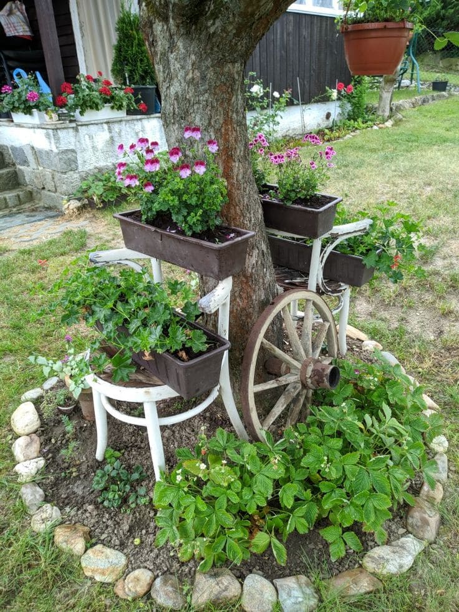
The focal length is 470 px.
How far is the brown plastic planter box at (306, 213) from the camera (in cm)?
205.9
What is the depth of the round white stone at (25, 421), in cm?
217.8
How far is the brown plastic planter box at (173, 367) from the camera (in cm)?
149.4
